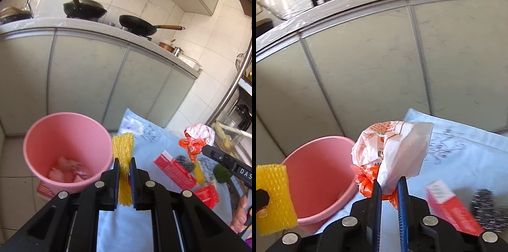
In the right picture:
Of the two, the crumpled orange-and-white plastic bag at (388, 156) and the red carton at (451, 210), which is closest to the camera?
It looks like the crumpled orange-and-white plastic bag is nearer.
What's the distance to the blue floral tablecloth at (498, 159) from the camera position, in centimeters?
Its depth is about 26.8 cm.
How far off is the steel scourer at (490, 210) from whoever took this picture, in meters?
0.184 m, roughly.
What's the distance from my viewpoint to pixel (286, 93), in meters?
It's 0.745 m away.
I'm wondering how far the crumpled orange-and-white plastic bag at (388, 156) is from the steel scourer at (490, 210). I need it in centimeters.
Estimated: 15.3 cm.
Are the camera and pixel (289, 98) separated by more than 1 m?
no
